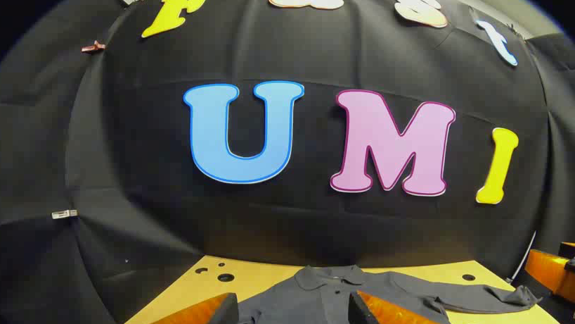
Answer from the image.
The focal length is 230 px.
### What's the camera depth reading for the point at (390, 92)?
21.2 in

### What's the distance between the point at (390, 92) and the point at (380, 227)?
17.1 in

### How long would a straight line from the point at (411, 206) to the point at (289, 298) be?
17.8 in

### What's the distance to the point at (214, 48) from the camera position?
22.9 in

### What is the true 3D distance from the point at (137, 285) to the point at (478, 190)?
49.5 in

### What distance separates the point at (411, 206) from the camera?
22.5 in

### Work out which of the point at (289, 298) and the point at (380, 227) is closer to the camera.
The point at (289, 298)

